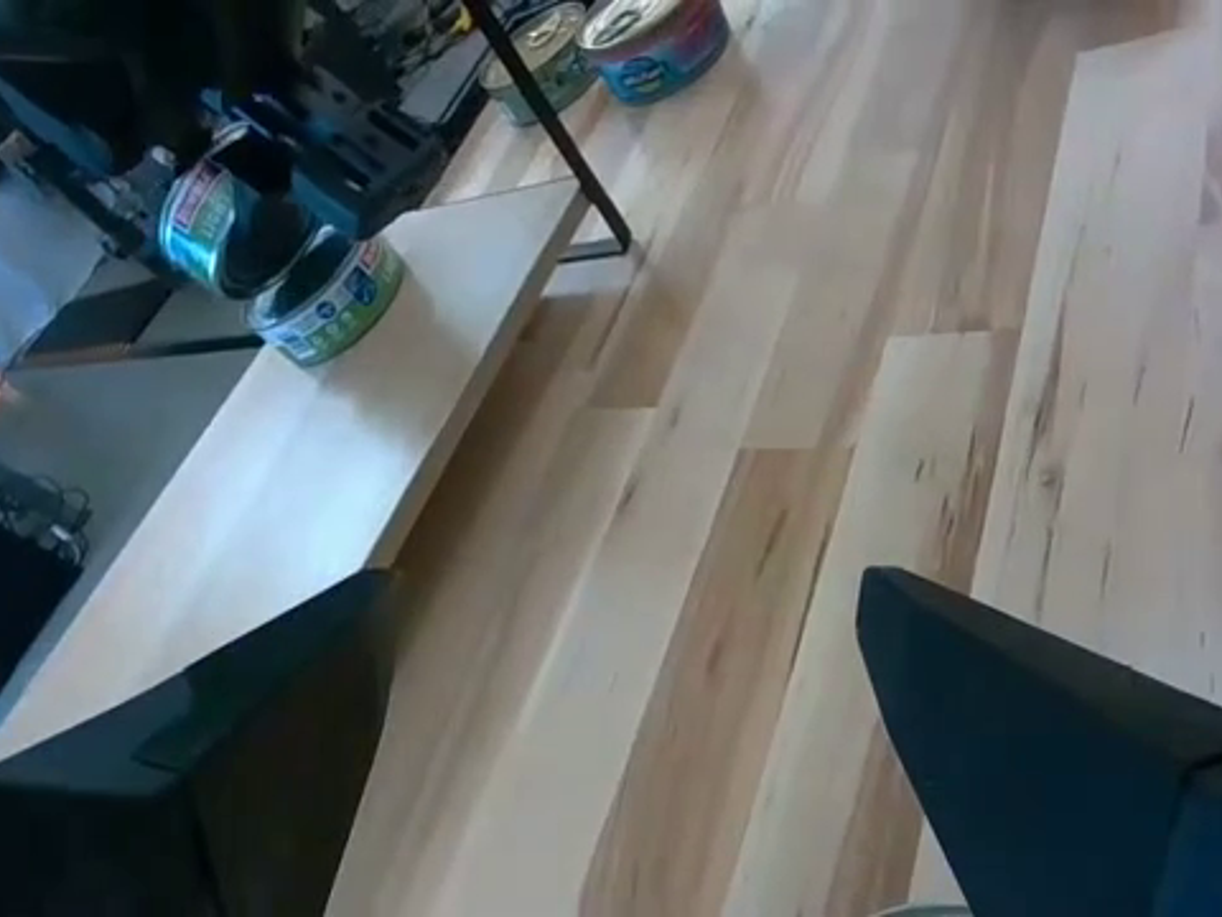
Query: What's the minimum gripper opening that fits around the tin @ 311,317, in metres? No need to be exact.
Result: Approximately 0.05 m.
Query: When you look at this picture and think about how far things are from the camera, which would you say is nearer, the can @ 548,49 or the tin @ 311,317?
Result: The tin.
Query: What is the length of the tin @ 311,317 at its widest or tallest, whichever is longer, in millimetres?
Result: Approximately 76 mm.
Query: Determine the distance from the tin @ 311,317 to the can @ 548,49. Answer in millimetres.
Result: Approximately 272 mm.
